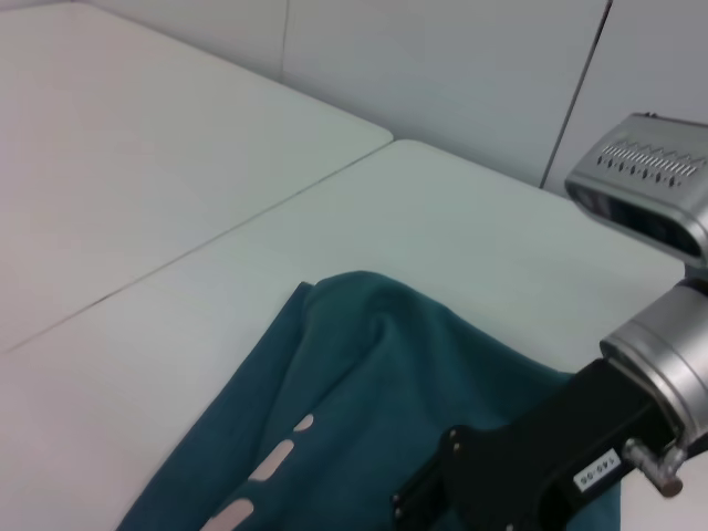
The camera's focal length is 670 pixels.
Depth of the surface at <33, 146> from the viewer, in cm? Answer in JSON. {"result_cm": 67.8}
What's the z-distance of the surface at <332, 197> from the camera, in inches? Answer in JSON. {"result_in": 27.4}
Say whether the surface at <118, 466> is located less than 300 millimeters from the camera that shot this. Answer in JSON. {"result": false}
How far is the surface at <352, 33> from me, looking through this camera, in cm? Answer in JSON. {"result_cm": 86.6}
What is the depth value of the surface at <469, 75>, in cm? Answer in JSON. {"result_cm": 80.9}
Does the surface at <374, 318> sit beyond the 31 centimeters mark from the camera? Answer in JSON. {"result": true}
